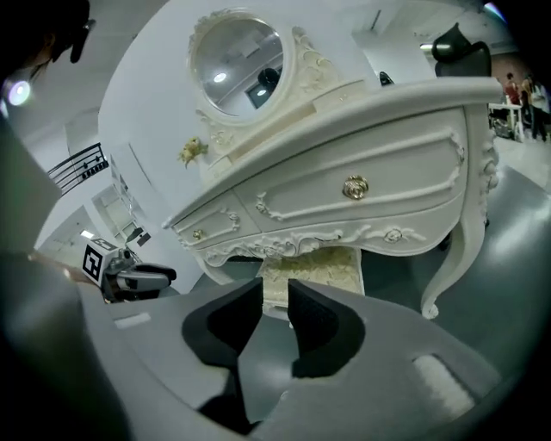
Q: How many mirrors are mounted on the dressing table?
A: There is one mirror on the dressing table.
Q: Which is further off, pixel (344, 227) or pixel (239, 248)?
A: pixel (239, 248)
Q: closest to cam between pixel (350, 244) and pixel (233, 158)?
A: pixel (350, 244)
Q: What's the depth of pixel (306, 171) in this frame? Answer in m. Just the number.
A: 0.167
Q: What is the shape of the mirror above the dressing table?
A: The mirror is oval.
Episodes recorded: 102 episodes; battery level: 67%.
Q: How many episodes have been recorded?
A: A total of 102 episodes have been recorded.
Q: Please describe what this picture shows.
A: The picture shows a wide-angle view past dark gripper fingers of an ornate white dressing table with a mirror, standing on a grey floor in a bright indoor space, with people in the background at the right.
Q: Distance of the spot near (318, 271) from the lens? Answer in m. Just the number.
A: 0.343
